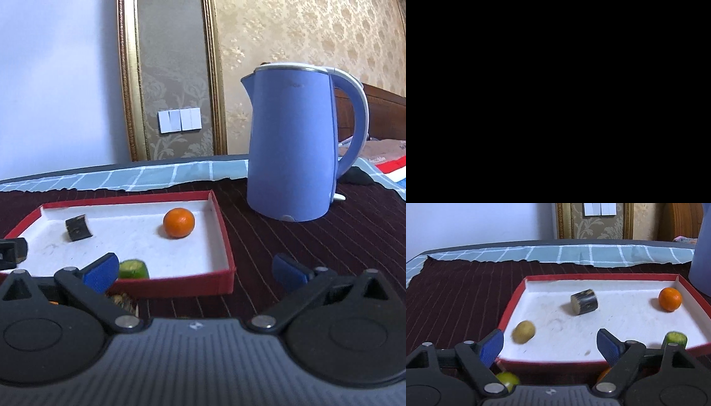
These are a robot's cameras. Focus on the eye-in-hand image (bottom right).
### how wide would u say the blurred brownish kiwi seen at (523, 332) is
roughly 2.6 cm

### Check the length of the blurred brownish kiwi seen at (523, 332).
roughly 3.8 cm

